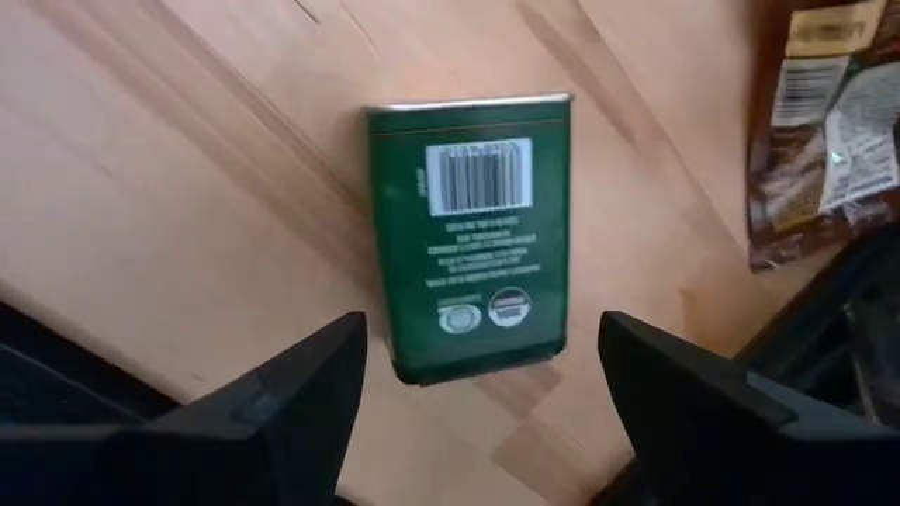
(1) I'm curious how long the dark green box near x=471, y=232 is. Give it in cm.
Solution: Around 8.0 centimeters, longest side.
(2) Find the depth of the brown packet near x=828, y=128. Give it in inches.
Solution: The camera is 6.7 inches from the brown packet near x=828, y=128.
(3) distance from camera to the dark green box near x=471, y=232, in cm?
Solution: Estimated at 12.6 centimeters.
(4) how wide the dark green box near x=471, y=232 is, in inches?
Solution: It's about 2.2 inches across.
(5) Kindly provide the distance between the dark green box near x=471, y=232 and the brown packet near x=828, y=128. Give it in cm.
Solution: roughly 14.9 centimeters
